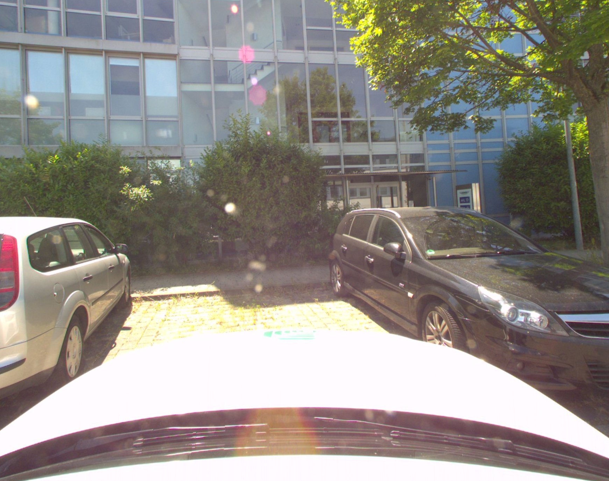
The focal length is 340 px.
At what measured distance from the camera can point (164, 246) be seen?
25.4 feet

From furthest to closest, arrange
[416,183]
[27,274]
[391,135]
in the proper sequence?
[391,135], [416,183], [27,274]

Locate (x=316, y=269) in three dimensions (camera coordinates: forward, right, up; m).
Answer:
(8.11, 0.26, -0.64)

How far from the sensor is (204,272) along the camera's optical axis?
791cm

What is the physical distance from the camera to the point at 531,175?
36.9ft

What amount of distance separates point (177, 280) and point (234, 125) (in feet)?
13.4

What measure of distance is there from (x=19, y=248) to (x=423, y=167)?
45.7ft

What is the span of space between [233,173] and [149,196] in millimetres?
1976

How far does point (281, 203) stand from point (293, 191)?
466 mm

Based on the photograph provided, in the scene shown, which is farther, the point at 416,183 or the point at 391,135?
the point at 391,135

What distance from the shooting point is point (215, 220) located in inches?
342

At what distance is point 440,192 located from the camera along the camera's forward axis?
46.4ft

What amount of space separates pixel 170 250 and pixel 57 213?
2.49 meters

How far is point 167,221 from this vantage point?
7.76 metres

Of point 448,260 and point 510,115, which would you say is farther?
point 510,115

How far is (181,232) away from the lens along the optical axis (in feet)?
24.5

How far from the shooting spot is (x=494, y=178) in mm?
14405

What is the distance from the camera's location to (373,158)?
47.2 ft

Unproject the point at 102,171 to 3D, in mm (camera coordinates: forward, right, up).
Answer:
(7297, -4579, 1532)

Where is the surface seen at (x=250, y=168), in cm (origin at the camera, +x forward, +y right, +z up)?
(803, -132, 174)

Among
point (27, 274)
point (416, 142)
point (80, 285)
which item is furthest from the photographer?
point (416, 142)

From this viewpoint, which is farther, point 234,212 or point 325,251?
point 325,251

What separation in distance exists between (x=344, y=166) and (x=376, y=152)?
1.44 m
